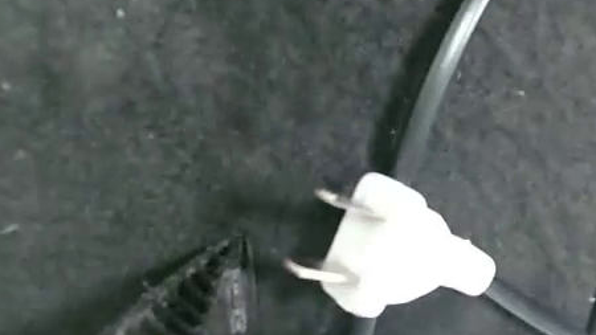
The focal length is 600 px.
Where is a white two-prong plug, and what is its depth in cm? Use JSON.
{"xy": [394, 253], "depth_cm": 11.0}
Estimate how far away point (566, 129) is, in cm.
13.2
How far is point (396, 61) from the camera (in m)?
0.12
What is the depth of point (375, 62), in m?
0.12
